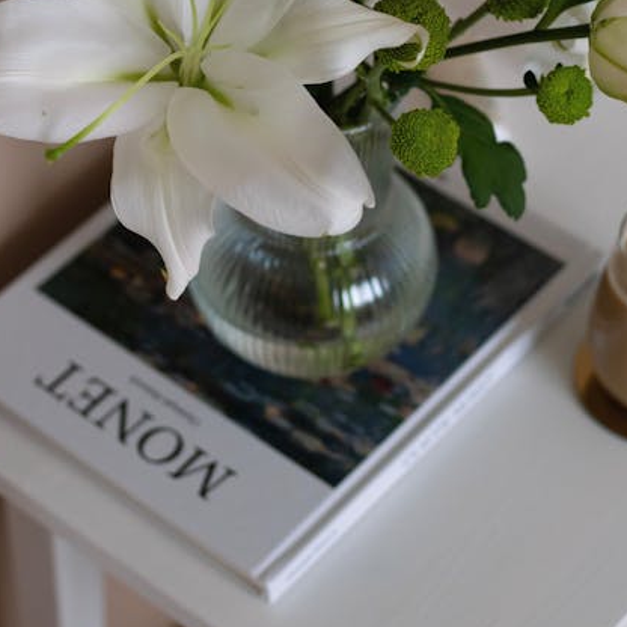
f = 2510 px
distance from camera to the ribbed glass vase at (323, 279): 1.25 m
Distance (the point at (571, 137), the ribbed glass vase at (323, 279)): 0.24 m
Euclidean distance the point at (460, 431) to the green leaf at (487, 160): 0.19 m
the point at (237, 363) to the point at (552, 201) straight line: 0.21 m
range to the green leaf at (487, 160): 1.14 m
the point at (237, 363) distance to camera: 1.29 m
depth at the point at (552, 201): 1.39 m
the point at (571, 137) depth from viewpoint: 1.43 m
